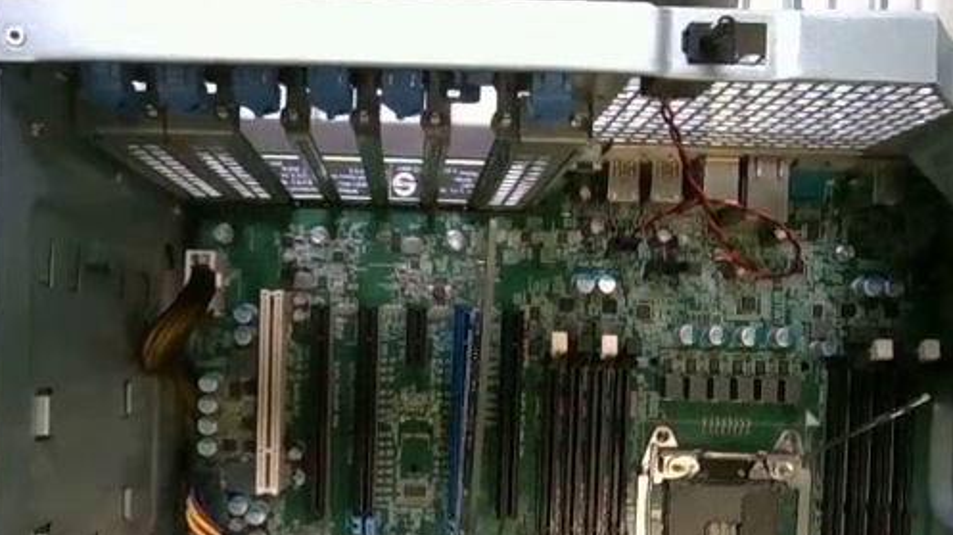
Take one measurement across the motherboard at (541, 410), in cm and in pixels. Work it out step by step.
Real span ≈ 31.0 cm
Opposite edges: (200, 397), (912, 426)
Span in the image = sqrt((912 - 200)^2 + (426 - 397)^2) = 713 px
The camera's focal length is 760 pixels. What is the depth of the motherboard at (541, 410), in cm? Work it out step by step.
Depth = focal length * real span / span in the image = 760 * 31.0 / 713 = 33.0 cm
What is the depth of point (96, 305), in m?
0.242
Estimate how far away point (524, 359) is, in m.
0.329
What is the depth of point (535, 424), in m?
0.330
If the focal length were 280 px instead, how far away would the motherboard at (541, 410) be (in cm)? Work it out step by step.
Depth = focal length * real span / span in the image = 280 * 31.0 / 713 = 12.2 cm
